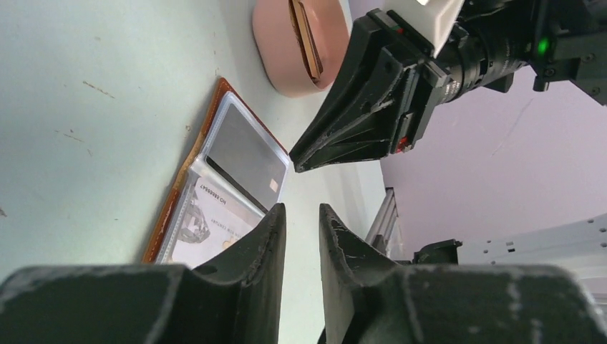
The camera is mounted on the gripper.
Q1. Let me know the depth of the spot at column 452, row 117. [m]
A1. 0.672m

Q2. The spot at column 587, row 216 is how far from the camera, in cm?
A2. 62.7cm

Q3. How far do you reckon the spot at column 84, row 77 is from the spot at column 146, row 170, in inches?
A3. 2.1in

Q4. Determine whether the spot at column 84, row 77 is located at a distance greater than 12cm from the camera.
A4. yes

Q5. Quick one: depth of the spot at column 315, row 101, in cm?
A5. 40.1cm

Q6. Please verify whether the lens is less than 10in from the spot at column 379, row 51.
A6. yes

